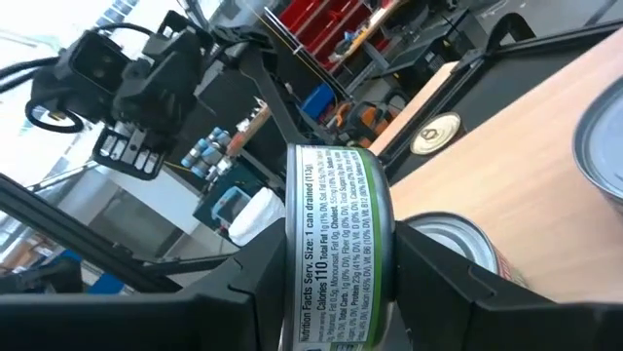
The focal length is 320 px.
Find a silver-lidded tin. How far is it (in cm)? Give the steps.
Pixel: (338, 201)
Edge pixels: (288, 247), (393, 250)
Span in pixels = √((393 − 288)² + (250 − 247)²) = 105 px
Actual span ≈ 3.0 cm
Depth = focal length × actual span / span in pixels = 320 × 3.0 / 105 = 9.1 cm
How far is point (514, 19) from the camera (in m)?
0.57
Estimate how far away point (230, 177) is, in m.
2.63
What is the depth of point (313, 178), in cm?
9.9
